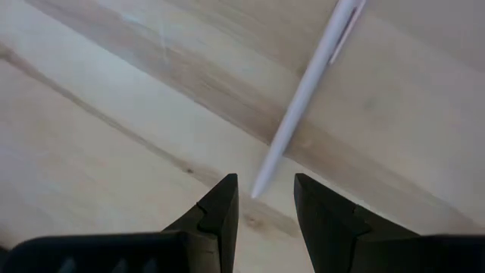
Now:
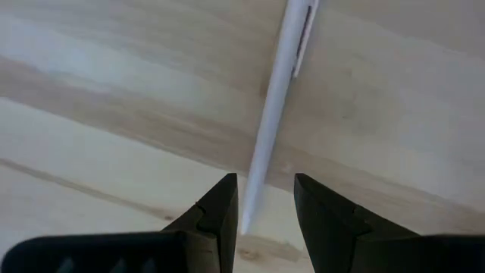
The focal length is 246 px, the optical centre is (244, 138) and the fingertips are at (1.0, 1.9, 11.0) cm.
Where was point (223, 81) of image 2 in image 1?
[270, 55]
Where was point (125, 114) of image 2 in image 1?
[179, 69]
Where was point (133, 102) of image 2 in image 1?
[189, 60]
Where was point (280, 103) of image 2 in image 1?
[313, 84]
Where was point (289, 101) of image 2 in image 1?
[321, 86]
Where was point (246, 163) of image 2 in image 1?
[271, 132]
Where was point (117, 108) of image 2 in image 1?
[173, 62]
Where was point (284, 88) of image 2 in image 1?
[319, 72]
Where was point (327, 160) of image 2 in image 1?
[343, 143]
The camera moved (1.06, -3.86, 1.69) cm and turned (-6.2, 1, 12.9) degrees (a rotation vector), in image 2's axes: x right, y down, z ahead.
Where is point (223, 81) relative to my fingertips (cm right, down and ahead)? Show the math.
Same point in image 1: (270, 55)
Lens distortion: small
Corrected for the turn = (270, 55) rotated by (6.2, -1, -12.9) degrees = (244, 21)
Shift in y = 21 - 81 = -60 px
Pixels from centre = 21 - 138 = -117 px
Depth = (focal length * move down - pixels from centre * move ahead) / shift = (246 * (-3.86) - (-117) * 1.69) / (-60) = (-949.56 - (-197.73)) / (-60) = -751.83 / (-60) = 12.5 cm
Right of the camera = (x - centre x) * depth / focal length = (223 - 244) * 12.5 / 246 = -1.1 cm
Down from the camera = (y - centre y) * depth / focal length = (81 - 138) * 12.5 / 246 = -2.9 cm
Offset = (right, down, depth) - fingertips = (-1.1, -2.9, 12.5) - (1.0, 1.9, 11.0) = (-2.1, -4.8, 1.5) cm
Would the fingertips close on that exact spot? no
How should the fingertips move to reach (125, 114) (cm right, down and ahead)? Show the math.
Same point in image 1: (179, 69)
Lens distortion: small
Corrected for the turn = (179, 69) rotated by (6.2, -1, -12.9) degrees = (155, 57)
Shift in y = 57 - 114 = -57 px
Pixels from centre = 57 - 138 = -81 px
Depth = (focal length * move down - pixels from centre * move ahead) / shift = (246 * (-3.86) - (-81) * 1.69) / (-57) = (-949.56 - (-136.89)) / (-57) = -812.67 / (-57) = 14.3 cm
Right of the camera = (x - centre x) * depth / focal length = (125 - 244) * 14.3 / 246 = -6.9 cm
Down from the camera = (y - centre y) * depth / focal length = (114 - 138) * 14.3 / 246 = -1.4 cm
Offset = (right, down, depth) - fingertips = (-6.9, -1.4, 14.3) - (1.0, 1.9, 11.0) = (-7.9, -3.3, 3.3) cm
Would the fingertips close on that exact spot? no
